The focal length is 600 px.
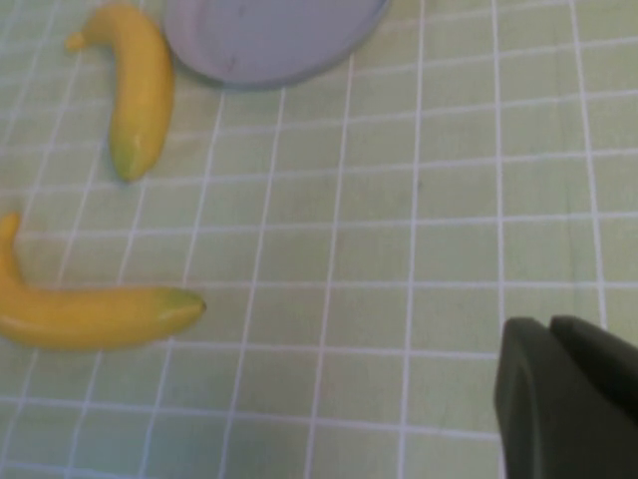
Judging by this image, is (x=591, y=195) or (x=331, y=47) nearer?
(x=591, y=195)

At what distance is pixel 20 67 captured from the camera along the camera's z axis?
55.7 cm

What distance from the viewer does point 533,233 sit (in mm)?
343

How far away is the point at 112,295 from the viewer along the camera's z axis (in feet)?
1.247

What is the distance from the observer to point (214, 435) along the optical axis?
348 millimetres

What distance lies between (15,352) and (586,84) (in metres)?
0.410

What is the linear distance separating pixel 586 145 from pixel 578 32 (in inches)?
3.46

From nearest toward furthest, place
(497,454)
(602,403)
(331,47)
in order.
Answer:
(602,403)
(497,454)
(331,47)

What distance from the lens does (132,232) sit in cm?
43.0

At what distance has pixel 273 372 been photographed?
353 millimetres

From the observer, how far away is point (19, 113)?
1.731ft

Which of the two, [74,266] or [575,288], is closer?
[575,288]

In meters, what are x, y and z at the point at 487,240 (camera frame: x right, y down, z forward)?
(0.098, -0.007, 0.349)

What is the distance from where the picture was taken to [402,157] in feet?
1.284

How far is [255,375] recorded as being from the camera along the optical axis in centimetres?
35.6

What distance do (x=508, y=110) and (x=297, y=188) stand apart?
143 millimetres

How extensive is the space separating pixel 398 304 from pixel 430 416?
0.065 metres

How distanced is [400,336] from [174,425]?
5.61 inches

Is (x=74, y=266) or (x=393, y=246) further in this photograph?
(x=74, y=266)

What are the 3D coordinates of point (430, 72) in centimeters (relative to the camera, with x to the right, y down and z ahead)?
(7.7, -12.3, 41.5)

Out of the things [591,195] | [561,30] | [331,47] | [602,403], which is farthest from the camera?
[331,47]

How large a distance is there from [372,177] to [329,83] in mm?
91

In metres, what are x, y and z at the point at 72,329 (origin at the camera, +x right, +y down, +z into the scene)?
(-0.151, 0.048, 0.375)
